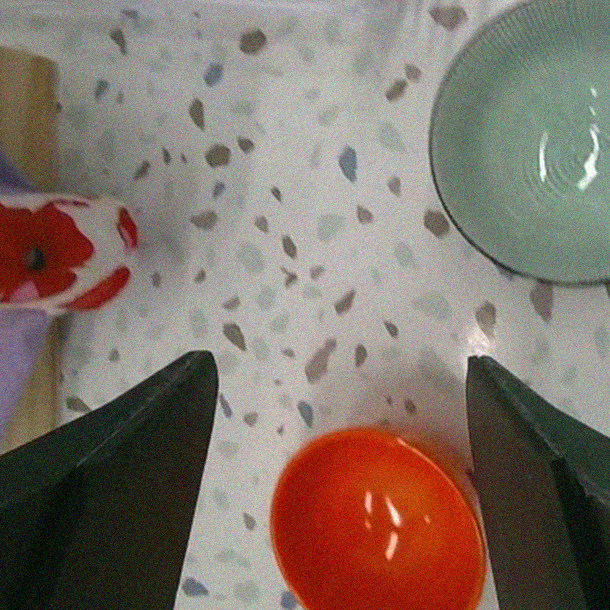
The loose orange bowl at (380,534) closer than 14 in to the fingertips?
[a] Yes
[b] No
[a]
